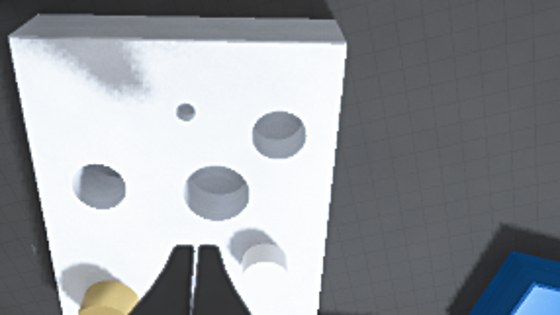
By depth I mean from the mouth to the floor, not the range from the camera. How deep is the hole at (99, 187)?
2 centimeters
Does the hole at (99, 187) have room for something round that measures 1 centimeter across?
Yep
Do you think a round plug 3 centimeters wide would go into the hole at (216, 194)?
Nope
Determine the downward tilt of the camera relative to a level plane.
59°
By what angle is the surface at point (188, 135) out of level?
0°
